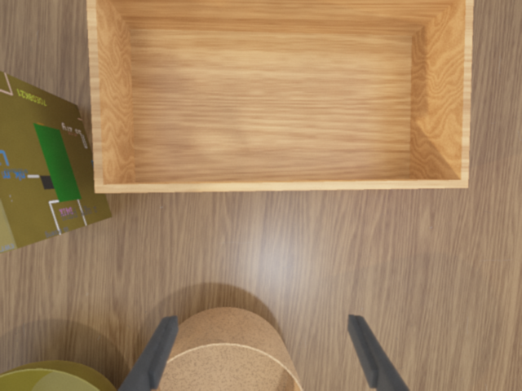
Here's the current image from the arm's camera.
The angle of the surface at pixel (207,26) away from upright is 0 deg.
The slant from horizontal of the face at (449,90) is 90 deg.
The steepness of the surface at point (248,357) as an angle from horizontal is 0 deg.
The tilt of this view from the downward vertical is 6 deg.
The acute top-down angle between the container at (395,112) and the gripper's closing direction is 0 deg.
